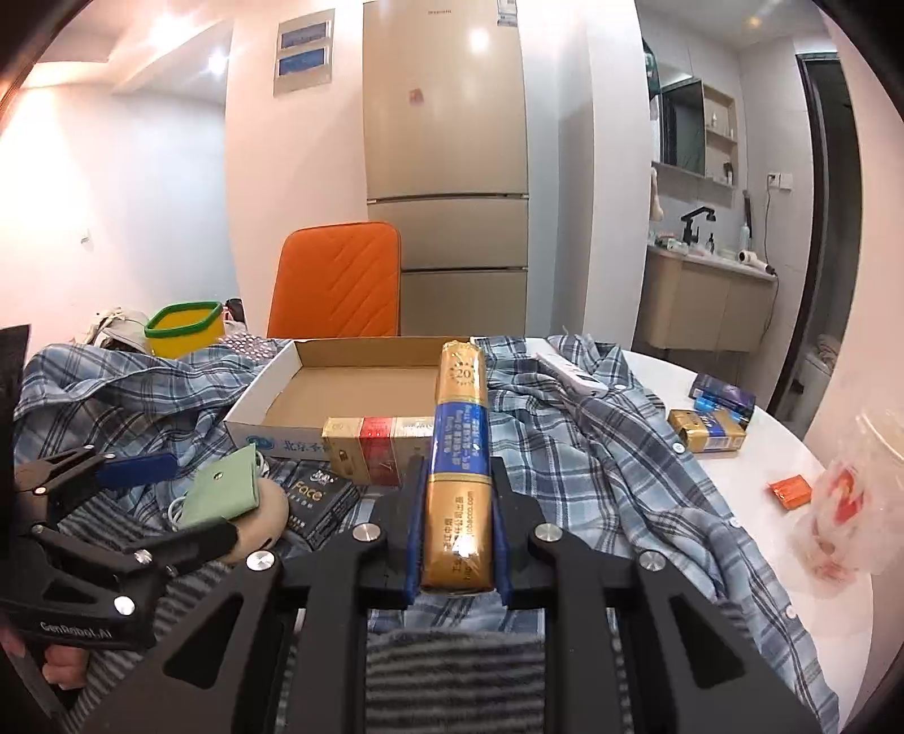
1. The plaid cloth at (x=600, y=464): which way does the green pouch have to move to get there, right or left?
Right.
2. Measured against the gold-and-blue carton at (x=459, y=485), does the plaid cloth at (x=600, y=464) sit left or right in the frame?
Right.
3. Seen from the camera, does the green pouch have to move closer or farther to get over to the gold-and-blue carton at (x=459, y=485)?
Closer.
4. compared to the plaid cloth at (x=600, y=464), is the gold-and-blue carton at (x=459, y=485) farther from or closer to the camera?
Closer.
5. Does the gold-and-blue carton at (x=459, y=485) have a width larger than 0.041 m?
No.
